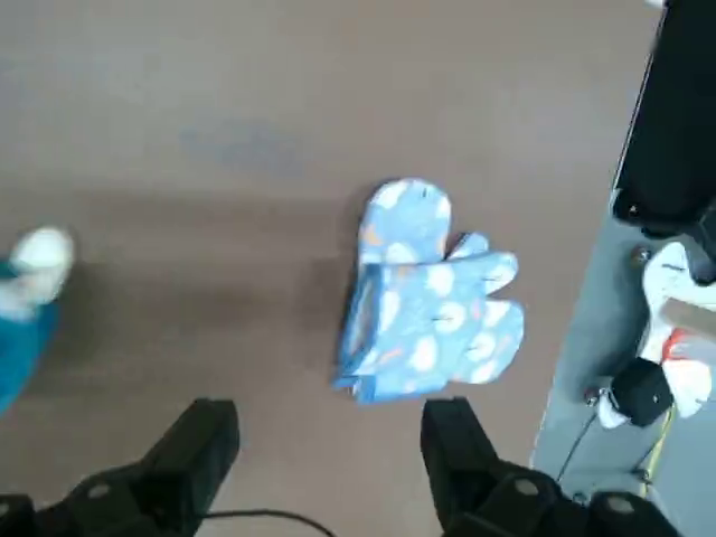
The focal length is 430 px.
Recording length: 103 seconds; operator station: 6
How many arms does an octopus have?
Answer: An octopus has eight arms.
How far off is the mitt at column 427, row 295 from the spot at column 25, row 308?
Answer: Roughly 13.7 in in a straight line.
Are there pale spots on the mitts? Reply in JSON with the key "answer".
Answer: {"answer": "yes"}
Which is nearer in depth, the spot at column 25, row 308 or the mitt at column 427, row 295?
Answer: Closer: the spot at column 25, row 308
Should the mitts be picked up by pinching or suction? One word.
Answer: Pinching
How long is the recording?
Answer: The recording is 103 seconds long.
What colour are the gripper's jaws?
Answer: The gripper's jaws are black.
